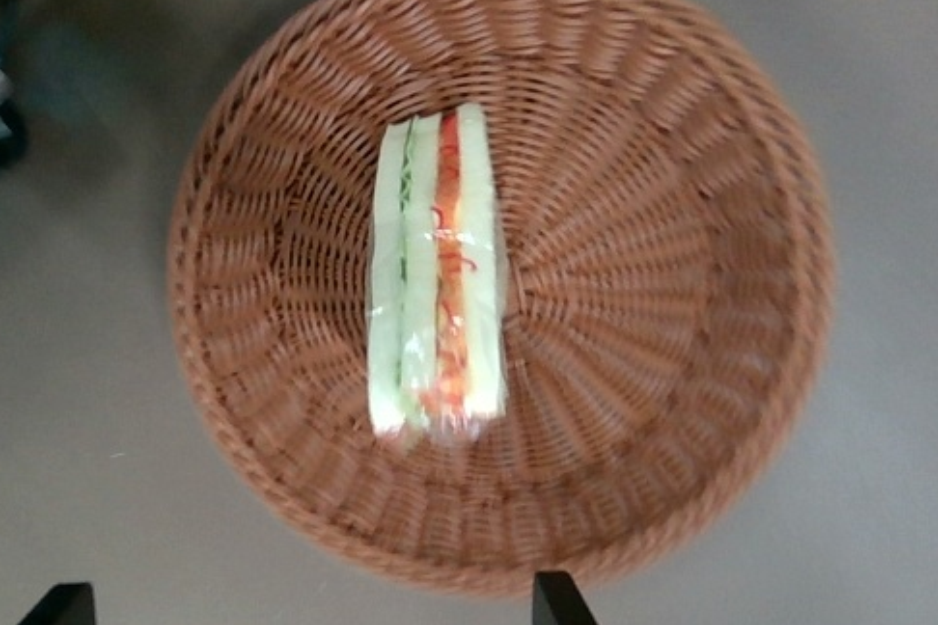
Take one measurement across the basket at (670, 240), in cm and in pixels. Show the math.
Real span ≈ 29.0 cm
Opposite edges: (175, 337), (822, 204)
Span in the image = √((822 - 175)² + (337 - 204)²) = 661 px
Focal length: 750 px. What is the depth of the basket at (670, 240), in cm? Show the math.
Distance = focal length × real span / span in the image = 750 × 29.0 / 661 = 32.9 cm
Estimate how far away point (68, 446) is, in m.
0.427
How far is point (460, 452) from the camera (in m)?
0.397
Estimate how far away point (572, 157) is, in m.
0.350
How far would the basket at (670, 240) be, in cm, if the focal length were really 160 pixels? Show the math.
Distance = focal length × real span / span in the image = 160 × 29.0 / 661 = 7.0 cm
